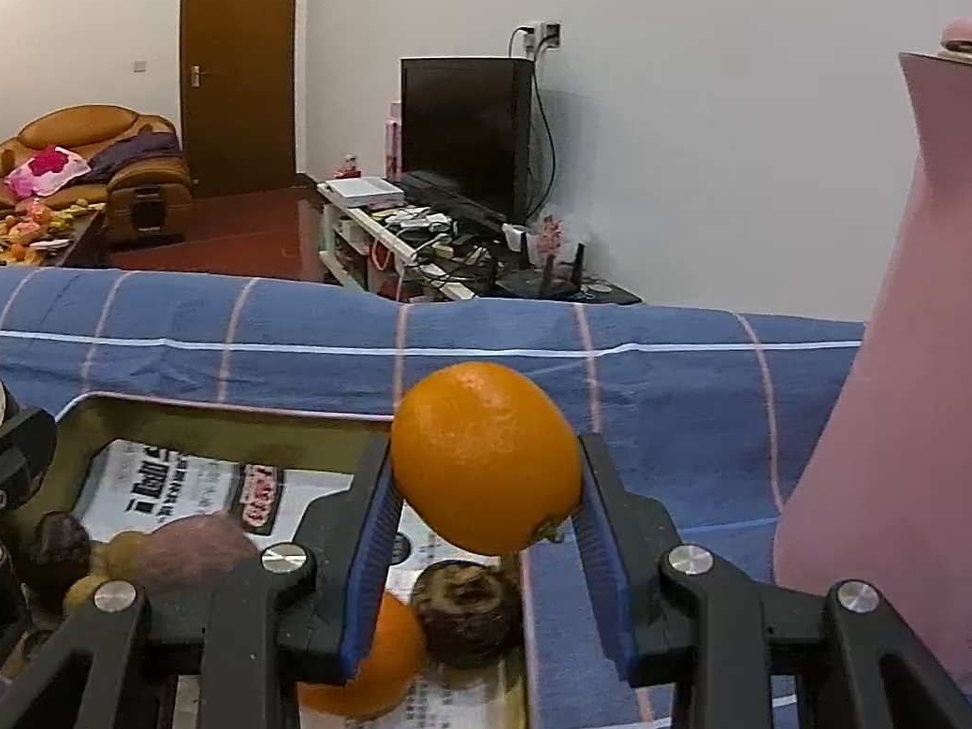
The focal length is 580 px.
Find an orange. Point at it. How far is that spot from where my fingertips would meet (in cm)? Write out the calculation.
Where the fingertips would meet: pixel (484, 459), depth ≈ 12.9 cm
Orange: pixel (482, 444), depth ≈ 9.9 cm
Forward = object depth - fingertip depth = 9.9 - 12.9 = -3.0 cm
Right of the fingertips ≈ -0.1 cm
Down from the fingertips ≈ -1.1 cm
Total distance = √(forward² + right² + down²) = √((-3.0)² + (-0.1)² + (-1.1)²) = 3.2 cm
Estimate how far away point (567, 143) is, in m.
1.53
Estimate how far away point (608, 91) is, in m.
1.35
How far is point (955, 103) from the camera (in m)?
0.11
